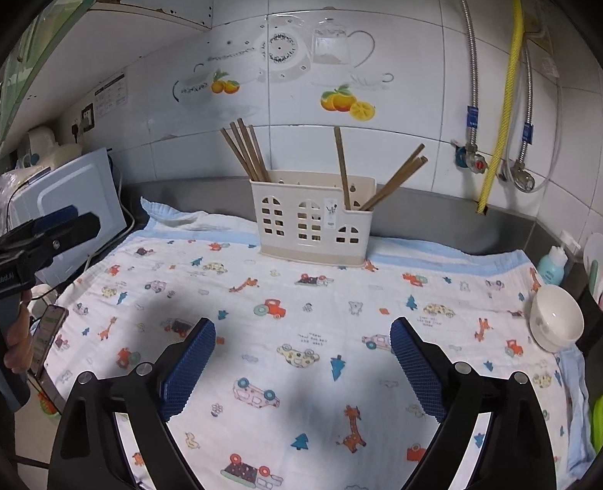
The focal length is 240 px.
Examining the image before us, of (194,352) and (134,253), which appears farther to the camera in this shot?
(134,253)

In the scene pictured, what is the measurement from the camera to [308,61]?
0.34 meters

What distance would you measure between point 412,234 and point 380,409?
1.175 feet

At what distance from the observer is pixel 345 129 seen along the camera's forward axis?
399mm

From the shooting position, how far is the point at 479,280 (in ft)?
1.16

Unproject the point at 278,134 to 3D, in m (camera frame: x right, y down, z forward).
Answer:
(-0.044, -0.217, 0.429)

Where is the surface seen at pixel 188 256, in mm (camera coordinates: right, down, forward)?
(-223, 21, 430)

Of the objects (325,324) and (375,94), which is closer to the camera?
(325,324)

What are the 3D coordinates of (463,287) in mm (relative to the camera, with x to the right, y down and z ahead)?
(287, 71, 344)

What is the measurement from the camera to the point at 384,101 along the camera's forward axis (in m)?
0.35

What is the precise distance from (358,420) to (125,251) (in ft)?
1.80

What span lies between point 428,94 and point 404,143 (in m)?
0.12

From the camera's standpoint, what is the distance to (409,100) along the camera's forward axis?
34.1 centimetres

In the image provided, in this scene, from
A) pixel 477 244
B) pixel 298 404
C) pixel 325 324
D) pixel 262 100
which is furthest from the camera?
pixel 477 244

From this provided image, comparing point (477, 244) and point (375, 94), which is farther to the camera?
point (477, 244)

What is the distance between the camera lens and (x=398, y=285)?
360 mm

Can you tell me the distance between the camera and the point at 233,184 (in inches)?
18.63

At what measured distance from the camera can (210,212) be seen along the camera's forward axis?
1.702 ft

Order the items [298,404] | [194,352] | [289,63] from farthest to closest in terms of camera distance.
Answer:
[289,63]
[298,404]
[194,352]

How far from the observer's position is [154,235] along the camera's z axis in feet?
1.65

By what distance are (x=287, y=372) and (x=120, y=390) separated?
215 millimetres

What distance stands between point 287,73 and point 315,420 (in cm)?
52.6

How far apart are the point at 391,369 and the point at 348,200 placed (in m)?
0.23
